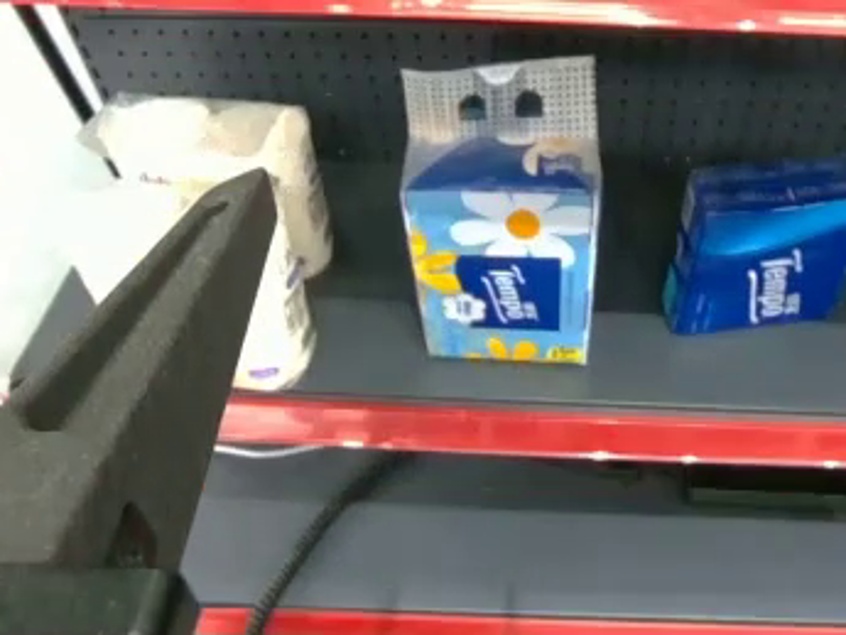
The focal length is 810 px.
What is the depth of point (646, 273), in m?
0.75
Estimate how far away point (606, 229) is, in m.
0.79
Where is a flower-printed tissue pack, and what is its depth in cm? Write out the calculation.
Position in the image: (501, 187)
Edge pixels: (403, 209), (599, 209)
Span in pixels = 599 − 403 = 196 px
Physical span ≈ 13.5 cm
Depth = focal length × physical span ÷ span in pixels = 810 × 13.5 ÷ 196 = 55.8 cm
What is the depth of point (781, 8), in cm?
35.5
